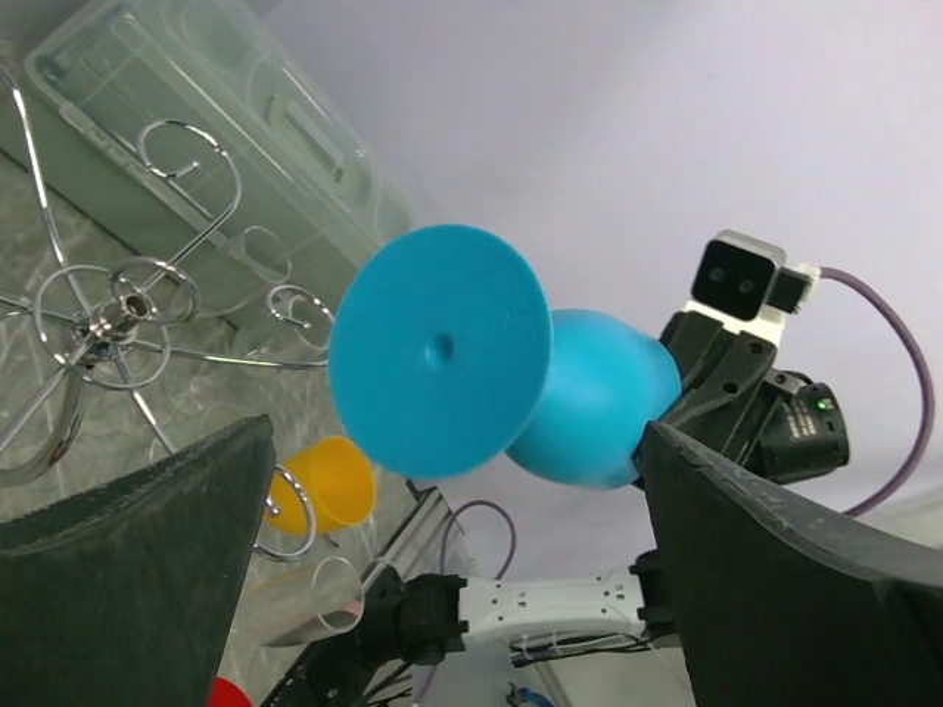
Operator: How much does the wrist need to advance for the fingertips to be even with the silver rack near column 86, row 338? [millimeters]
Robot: 84mm
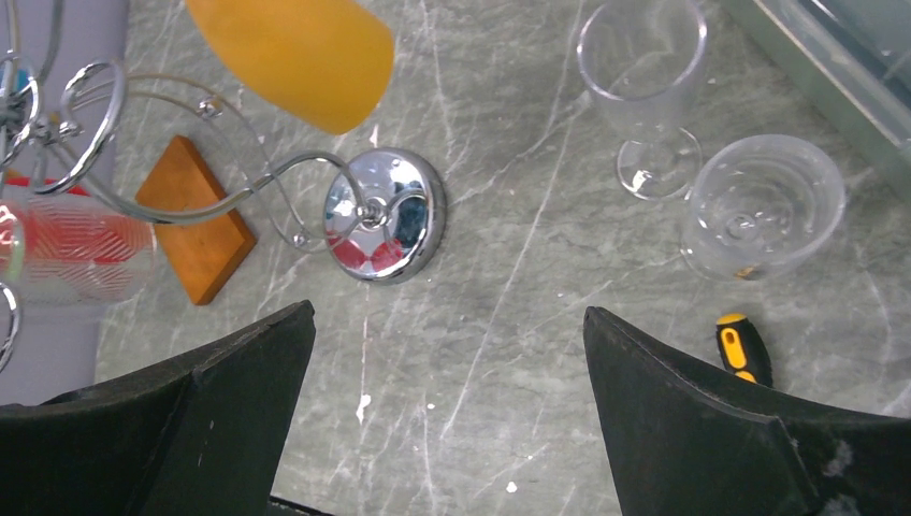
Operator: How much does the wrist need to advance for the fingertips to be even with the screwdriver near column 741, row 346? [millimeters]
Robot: 85mm
